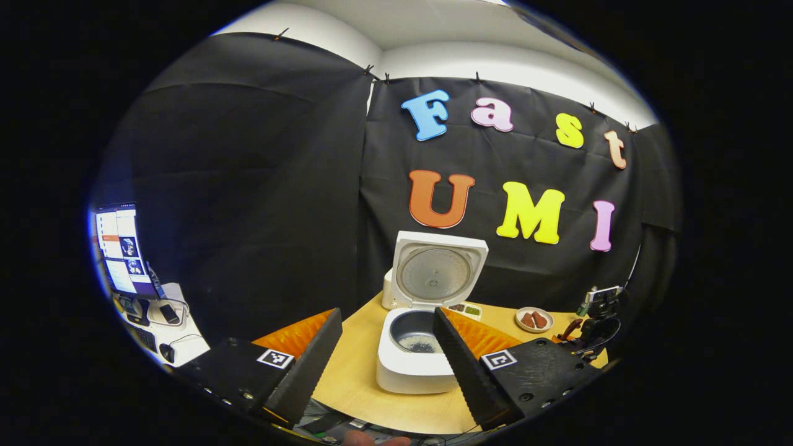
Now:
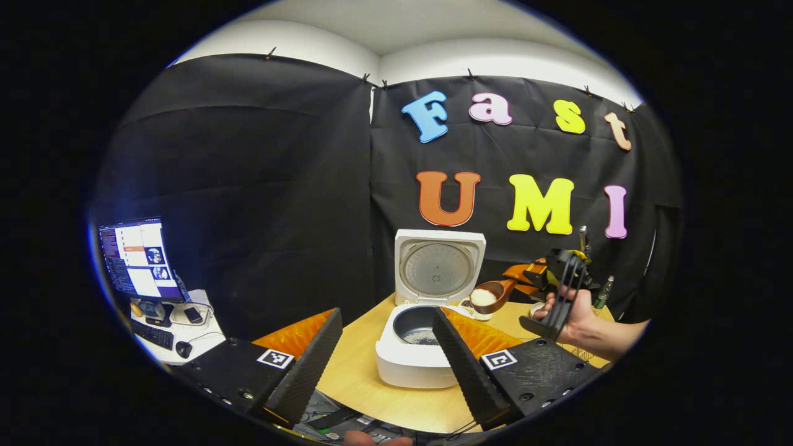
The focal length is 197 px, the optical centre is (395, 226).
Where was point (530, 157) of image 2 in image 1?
[525, 165]
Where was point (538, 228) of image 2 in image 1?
[526, 236]
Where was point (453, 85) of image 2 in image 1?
[458, 87]
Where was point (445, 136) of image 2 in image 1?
[442, 136]
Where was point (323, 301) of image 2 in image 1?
[304, 300]
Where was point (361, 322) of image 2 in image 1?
[348, 324]
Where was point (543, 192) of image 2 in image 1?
[535, 201]
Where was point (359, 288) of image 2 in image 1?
[340, 287]
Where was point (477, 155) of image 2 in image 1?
[473, 159]
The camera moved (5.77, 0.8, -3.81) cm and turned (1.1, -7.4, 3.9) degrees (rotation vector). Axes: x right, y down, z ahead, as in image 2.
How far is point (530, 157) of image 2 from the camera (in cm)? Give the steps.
Same point in image 1: (525, 165)
Lens distortion: too large to triangulate
Depth by eye ≈ 67.1 cm
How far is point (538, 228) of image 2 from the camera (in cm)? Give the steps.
Same point in image 1: (526, 236)
Lens distortion: too large to triangulate
Depth by eye ≈ 69.3 cm
